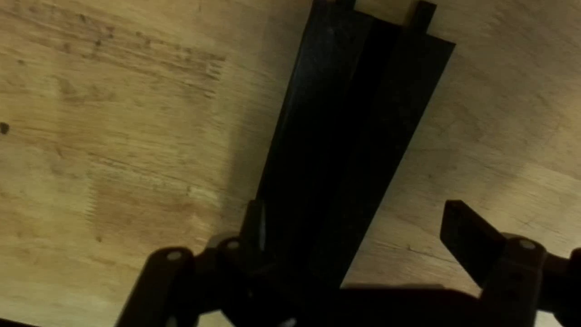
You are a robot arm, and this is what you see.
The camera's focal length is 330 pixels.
(1) Does the point at (82, 66) lie beyond 13 inches of the camera?
Solution: no
(2) what is distance of the point at (199, 86) to the camera
(in inches) Leave out the unit.
Solution: 6.5
(3) I'd like to know the distance between the point at (388, 232) and the point at (199, 86). (in inches) Leave out the unit.
Solution: 5.4
(4) how far away is the point at (126, 154) from the point at (82, 66)
(in inches) Leave out the unit.
Solution: 1.9
